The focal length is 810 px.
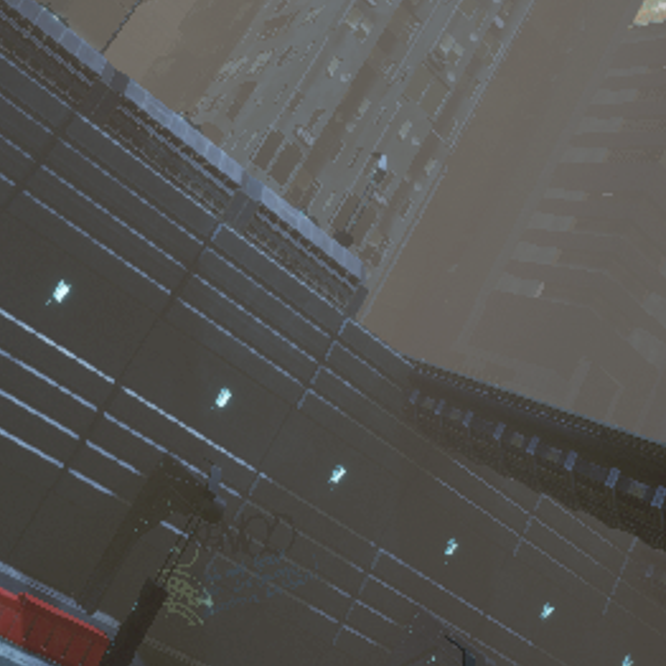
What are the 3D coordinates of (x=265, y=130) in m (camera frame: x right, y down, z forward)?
(-3.53, -10.66, 41.73)

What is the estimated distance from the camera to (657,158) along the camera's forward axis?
203 feet

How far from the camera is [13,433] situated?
2367cm

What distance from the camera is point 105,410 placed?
25.3m

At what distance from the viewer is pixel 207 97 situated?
51.0 m

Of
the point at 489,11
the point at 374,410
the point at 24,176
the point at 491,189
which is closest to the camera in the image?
the point at 24,176

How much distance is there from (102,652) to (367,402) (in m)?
12.7

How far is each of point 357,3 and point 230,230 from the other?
76.6 ft

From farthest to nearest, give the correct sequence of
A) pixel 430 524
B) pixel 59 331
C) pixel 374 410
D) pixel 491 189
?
pixel 491 189, pixel 430 524, pixel 374 410, pixel 59 331

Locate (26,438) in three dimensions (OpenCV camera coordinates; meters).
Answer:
(-9.00, 3.01, 23.86)

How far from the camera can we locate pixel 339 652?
32.0 meters

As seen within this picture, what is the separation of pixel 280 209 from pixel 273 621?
13848mm

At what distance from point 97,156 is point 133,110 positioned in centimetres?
205

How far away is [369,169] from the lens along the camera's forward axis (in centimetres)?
4612

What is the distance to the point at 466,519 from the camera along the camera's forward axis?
34060 millimetres

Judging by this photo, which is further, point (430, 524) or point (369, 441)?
point (430, 524)

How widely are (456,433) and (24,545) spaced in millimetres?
14116

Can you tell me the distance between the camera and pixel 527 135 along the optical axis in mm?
67030

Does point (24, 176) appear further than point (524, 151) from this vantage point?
No

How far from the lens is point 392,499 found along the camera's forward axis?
3220 cm

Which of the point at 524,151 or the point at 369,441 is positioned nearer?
the point at 369,441

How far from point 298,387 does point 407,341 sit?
3660cm

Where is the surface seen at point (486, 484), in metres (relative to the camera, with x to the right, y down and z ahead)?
(5.55, 5.33, 34.39)
